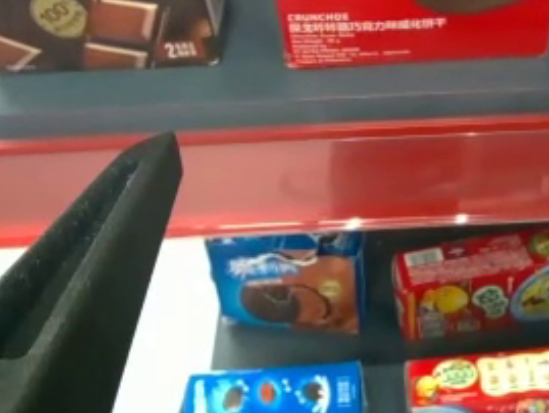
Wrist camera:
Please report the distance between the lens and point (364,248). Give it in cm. 56.9 cm.
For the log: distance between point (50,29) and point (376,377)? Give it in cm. 40.1 cm.
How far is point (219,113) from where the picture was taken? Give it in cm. 21.2 cm.
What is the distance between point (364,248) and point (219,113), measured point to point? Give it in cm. 37.5 cm.
